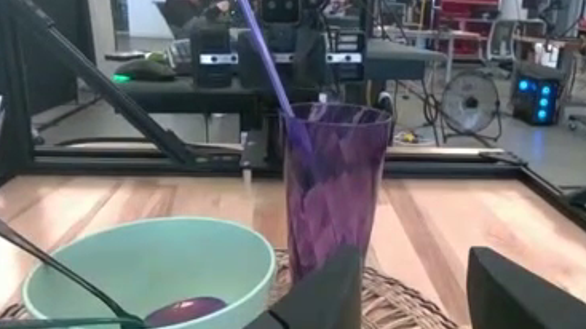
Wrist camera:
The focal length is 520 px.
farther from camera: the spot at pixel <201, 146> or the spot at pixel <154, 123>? the spot at pixel <201, 146>
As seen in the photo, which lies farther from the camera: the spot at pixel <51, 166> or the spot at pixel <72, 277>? the spot at pixel <51, 166>
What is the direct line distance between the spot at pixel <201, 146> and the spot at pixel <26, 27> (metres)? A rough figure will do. ~0.29 meters
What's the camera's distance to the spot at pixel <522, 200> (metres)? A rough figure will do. ~0.68 meters
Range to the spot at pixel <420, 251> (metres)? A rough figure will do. ~0.54 meters
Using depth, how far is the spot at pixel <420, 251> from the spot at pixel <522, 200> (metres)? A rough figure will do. ~0.24 meters
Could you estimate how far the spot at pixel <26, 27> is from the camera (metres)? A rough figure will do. ~0.71 meters
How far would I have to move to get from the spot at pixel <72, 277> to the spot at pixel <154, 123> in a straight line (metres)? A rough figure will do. ~0.42 meters
